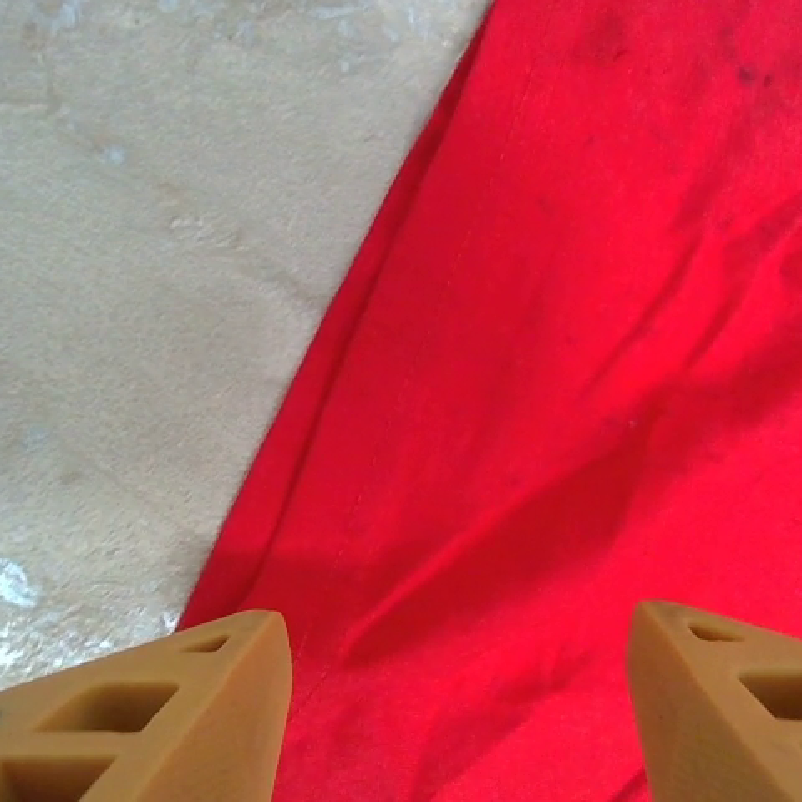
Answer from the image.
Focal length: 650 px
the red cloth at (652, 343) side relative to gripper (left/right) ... right
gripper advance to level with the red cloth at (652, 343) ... 7.2 cm
